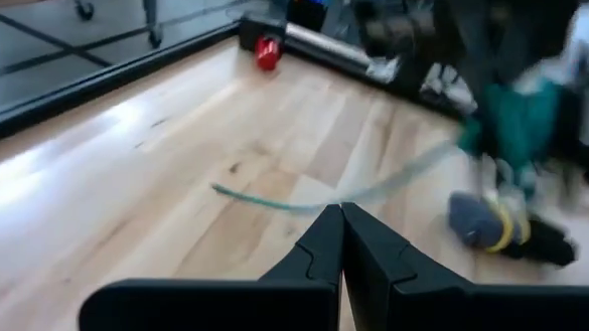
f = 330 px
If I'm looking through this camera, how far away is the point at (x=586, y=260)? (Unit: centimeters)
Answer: 39.4cm
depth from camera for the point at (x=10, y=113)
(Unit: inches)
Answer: 13.5in
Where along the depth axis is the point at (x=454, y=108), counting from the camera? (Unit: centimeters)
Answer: 61.4cm
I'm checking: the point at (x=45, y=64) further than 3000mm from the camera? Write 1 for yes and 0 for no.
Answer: 0
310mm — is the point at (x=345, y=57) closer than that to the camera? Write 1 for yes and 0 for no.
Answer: 0
